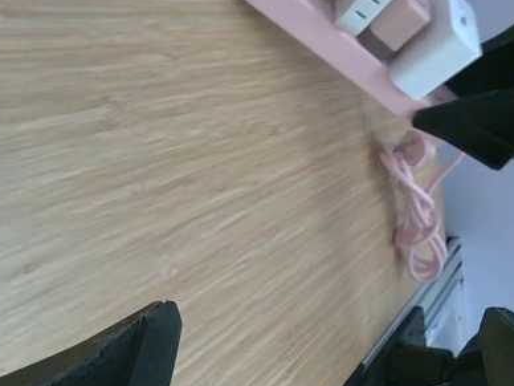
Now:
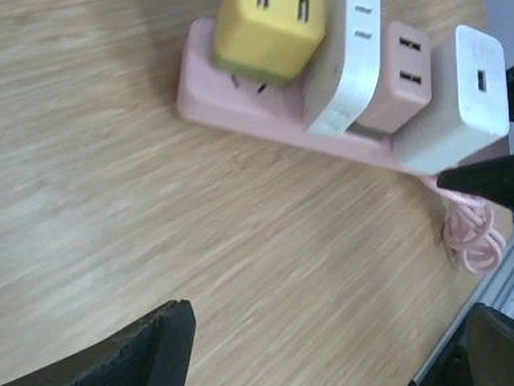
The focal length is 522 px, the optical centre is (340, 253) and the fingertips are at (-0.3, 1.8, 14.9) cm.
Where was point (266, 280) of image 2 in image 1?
[258, 234]
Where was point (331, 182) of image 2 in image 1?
[312, 164]
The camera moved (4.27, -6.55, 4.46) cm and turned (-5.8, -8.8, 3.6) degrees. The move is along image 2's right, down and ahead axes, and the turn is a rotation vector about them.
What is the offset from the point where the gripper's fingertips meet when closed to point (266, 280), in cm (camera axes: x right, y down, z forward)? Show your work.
Match in image 1: (258, 234)
Lens distortion: small
With the camera's turn undone = (258, 234) rotated by (5.8, 8.8, -3.6) degrees = (336, 184)
Parallax in y = 184 − 280 = -96 px
Pixels from centre = 184 − 253 = -69 px
Depth = (focal length × move down − pixels from centre × move ahead) ÷ parallax = (522 × (-6.55) − (-69) × 4.46) ÷ (-96) = (-3419.1 − (-307.74)) ÷ (-96) = -3111.36 ÷ (-96) = 32.4 cm
Right of the camera = (x − centre x) × depth ÷ focal length = (266 − 340) × 32.4 ÷ 522 = -4.6 cm
Down from the camera = (y − centre y) × depth ÷ focal length = (280 − 253) × 32.4 ÷ 522 = 1.7 cm
Offset = (right, down, depth) − fingertips = (-4.6, 1.7, 32.4) − (-0.3, 1.8, 14.9) = (-4.3, -0.1, 17.5) cm
If I closed now, would that point be between the fingertips? no
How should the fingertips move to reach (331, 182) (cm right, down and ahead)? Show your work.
Match in image 1: (312, 164)
Lens distortion: small
With the camera's turn undone = (312, 164) rotated by (5.8, 8.8, -3.6) degrees = (385, 108)
Parallax in y = 108 − 182 = -74 px
Pixels from centre = 108 − 253 = -145 px
Depth = (focal length × move down − pixels from centre × move ahead) ÷ parallax = (522 × (-6.55) − (-145) × 4.46) ÷ (-74) = (-3419.1 − (-646.7)) ÷ (-74) = -2772.4 ÷ (-74) = 37.5 cm
Right of the camera = (x − centre x) × depth ÷ focal length = (331 − 340) × 37.5 ÷ 522 = -0.6 cm
Down from the camera = (y − centre y) × depth ÷ focal length = (182 − 253) × 37.5 ÷ 522 = -5.1 cm
Offset = (right, down, depth) − fingertips = (-0.6, -5.1, 37.5) − (-0.3, 1.8, 14.9) = (-0.3, -6.9, 22.6) cm
If I closed now, would that point be between the fingertips? no
